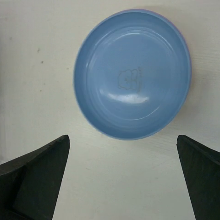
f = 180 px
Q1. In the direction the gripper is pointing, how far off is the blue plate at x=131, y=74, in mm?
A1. About 170 millimeters.

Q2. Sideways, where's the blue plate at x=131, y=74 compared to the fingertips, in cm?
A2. Best guess: 1.6 centimeters right.

